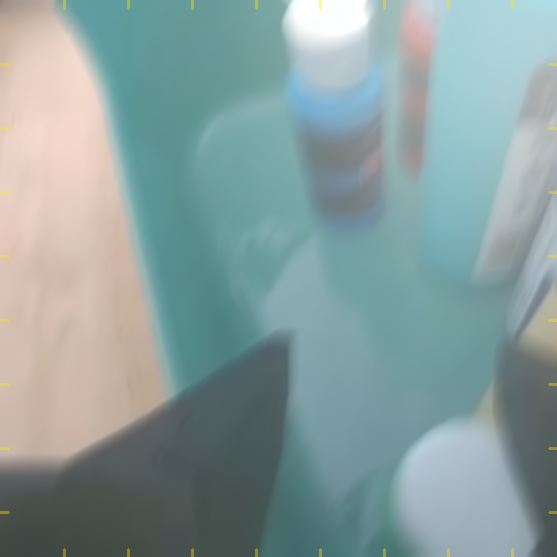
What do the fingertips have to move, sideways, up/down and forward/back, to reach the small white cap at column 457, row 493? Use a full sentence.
The fingertips will meet the small white cap at column 457, row 493 after a gripper-frame move of 0.9 cm right, 1.8 cm down and 1.7 cm back.
